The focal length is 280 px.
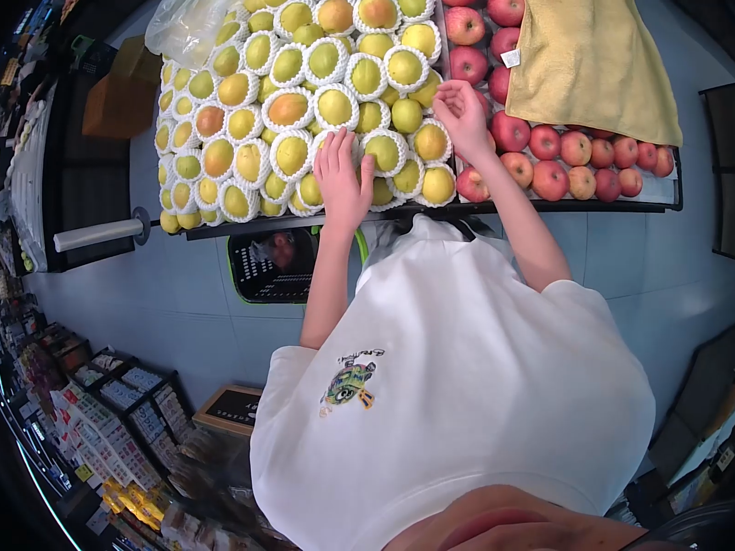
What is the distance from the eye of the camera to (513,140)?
17.79 inches

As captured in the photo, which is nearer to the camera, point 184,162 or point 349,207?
point 349,207

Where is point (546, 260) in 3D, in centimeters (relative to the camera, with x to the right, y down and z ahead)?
(27.4, -2.0, 37.2)

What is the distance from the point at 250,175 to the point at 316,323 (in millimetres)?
310

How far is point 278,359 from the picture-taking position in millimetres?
396

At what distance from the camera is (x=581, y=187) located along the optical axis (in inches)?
17.80

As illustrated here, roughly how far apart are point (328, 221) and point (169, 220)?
49.2cm

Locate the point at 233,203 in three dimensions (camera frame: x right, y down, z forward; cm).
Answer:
(-28.0, -14.6, 52.7)

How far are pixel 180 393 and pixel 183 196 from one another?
7.541ft

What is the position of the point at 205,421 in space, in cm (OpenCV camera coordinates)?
(-106.8, 97.5, 146.0)

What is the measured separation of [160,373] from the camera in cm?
197.7

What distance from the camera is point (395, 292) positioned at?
37.4 centimetres

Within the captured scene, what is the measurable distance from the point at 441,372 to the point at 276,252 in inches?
55.21

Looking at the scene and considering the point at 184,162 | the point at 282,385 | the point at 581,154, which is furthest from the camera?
the point at 184,162

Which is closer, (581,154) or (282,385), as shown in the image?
(282,385)

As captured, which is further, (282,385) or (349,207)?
(349,207)

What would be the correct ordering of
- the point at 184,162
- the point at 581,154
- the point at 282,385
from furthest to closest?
the point at 184,162 → the point at 581,154 → the point at 282,385

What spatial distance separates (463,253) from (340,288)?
202 mm

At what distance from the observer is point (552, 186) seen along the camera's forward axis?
44.5cm

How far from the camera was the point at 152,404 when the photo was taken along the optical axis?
165.9 centimetres

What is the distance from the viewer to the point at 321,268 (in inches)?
18.39

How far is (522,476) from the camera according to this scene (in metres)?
0.148

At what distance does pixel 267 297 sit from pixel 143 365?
2080mm
